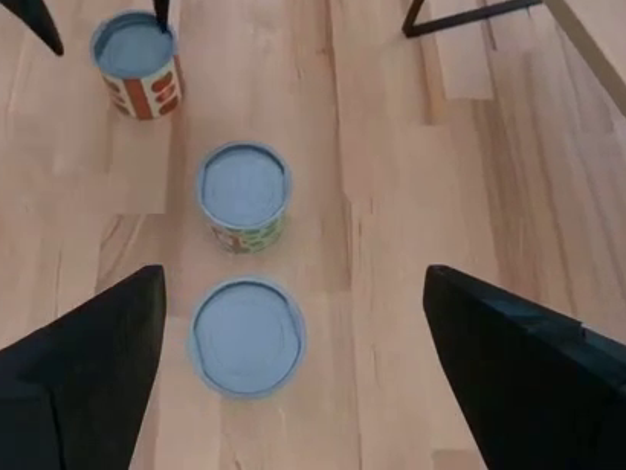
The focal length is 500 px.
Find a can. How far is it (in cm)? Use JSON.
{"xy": [135, 58], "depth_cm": 37.4}
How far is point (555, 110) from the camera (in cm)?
41.8
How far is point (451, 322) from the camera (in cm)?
9.5
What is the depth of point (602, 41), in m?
0.262
